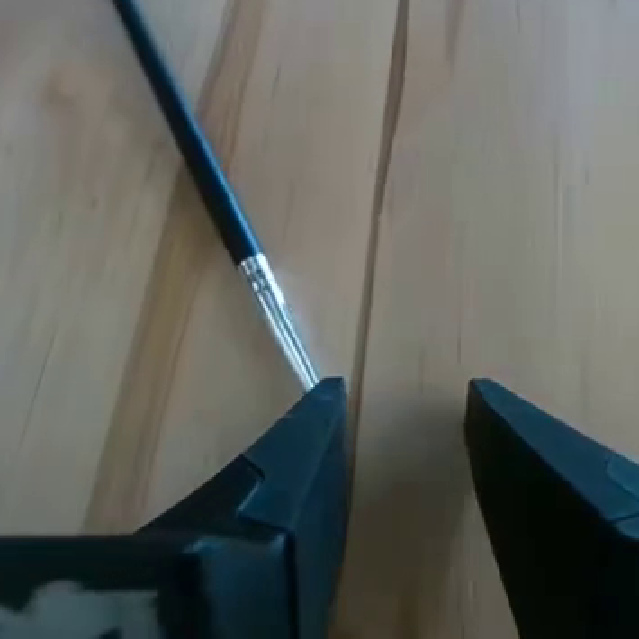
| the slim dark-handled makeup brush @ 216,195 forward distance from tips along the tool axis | 2 centimetres. |
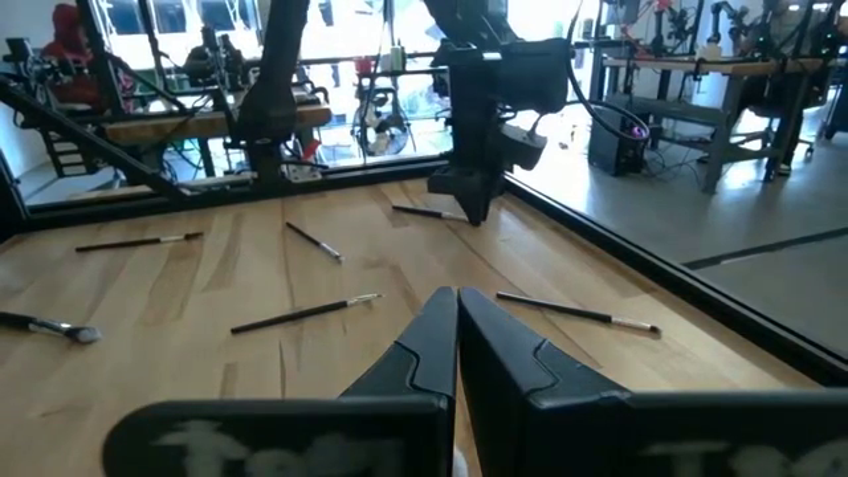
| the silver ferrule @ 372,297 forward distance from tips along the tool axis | 28 centimetres. |
